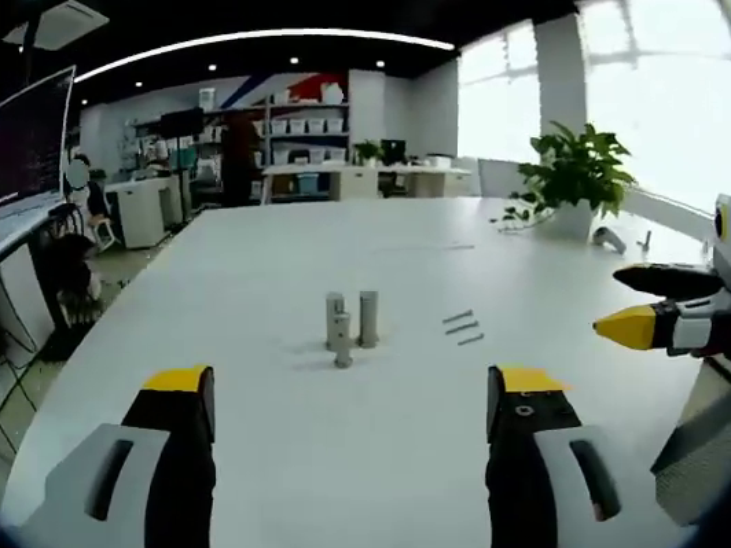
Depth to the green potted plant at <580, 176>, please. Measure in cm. 62.5
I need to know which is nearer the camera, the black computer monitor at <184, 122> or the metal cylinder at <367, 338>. metal cylinder
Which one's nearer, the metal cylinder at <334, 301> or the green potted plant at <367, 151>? metal cylinder
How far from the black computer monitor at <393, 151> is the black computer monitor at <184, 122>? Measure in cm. 285.3
